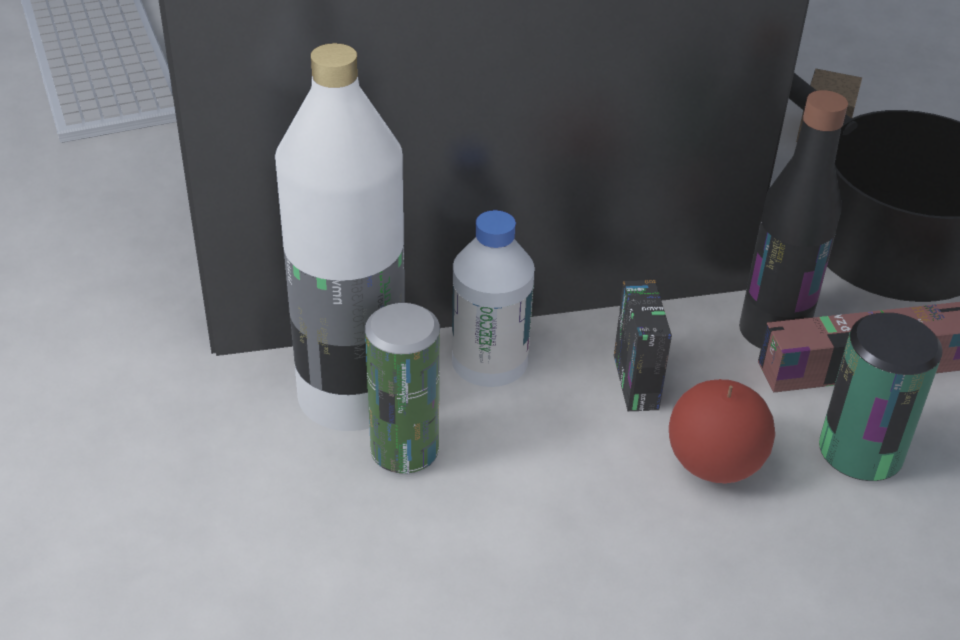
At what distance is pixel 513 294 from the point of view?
101.4 cm

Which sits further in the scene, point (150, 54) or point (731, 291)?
point (150, 54)

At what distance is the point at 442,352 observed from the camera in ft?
3.62

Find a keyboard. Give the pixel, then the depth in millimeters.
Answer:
(100, 66), 1401 millimeters

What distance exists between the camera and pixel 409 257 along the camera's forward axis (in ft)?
3.50

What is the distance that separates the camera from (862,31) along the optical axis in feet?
5.04

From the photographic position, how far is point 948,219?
110.6 cm

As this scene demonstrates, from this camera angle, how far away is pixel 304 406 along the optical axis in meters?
1.04

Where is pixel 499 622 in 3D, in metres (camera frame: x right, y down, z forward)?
(0.013, 0.209, 0.902)

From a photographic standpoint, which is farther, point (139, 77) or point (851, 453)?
point (139, 77)

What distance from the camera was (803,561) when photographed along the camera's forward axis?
948 mm

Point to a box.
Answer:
[642, 345]

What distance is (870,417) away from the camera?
961 mm

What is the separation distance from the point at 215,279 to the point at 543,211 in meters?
0.27

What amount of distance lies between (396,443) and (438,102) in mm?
256

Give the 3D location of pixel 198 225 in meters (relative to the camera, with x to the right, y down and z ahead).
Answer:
(-0.216, -0.072, 1.003)

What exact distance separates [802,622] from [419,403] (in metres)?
0.31

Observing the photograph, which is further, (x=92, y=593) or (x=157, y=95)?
(x=157, y=95)

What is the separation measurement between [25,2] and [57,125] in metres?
0.27
